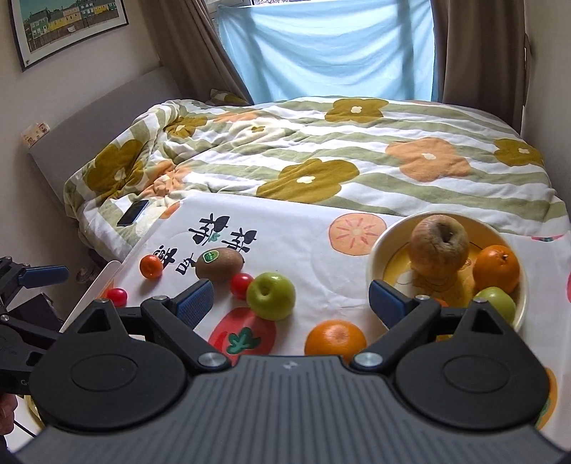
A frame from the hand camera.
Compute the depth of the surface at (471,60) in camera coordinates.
88.8 cm

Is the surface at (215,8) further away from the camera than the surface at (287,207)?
yes

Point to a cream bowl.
(378,250)

